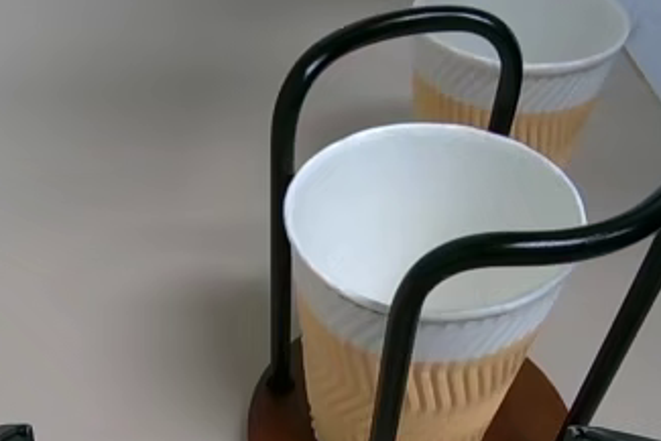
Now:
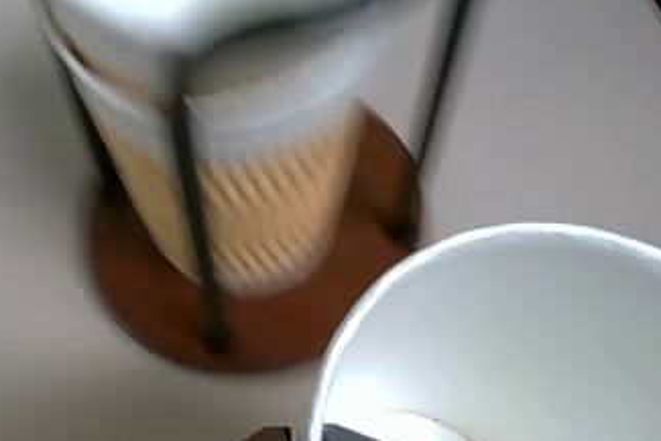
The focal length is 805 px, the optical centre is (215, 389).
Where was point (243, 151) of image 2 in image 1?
[437, 359]
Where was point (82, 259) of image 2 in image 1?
out of view
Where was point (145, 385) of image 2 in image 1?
out of view
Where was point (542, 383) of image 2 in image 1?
out of view
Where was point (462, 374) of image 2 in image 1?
out of view
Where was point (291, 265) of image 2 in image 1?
out of view
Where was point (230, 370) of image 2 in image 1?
out of view
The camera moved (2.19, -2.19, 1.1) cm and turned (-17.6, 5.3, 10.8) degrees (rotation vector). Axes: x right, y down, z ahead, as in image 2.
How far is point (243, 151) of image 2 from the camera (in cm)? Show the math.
In image 1: (437, 359)
Lens distortion: small
Corrected for the turn = (437, 359) rotated by (17.6, -5.3, -10.8) degrees = (337, 68)
Shift in x = 337 − 243 = 94 px
Pixels from centre = 337 − 215 = 122 px
Depth = (focal length × move right − pixels from centre × move ahead) ÷ shift = (805 × 2.19 − 122 × 1.1) ÷ 94 = (1762.95 − 134.2) ÷ 94 = 1628.75 ÷ 94 = 17.3 cm
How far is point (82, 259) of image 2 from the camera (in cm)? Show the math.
In image 1: out of view, so can't triangulate
Depth ≈ 25.2 cm
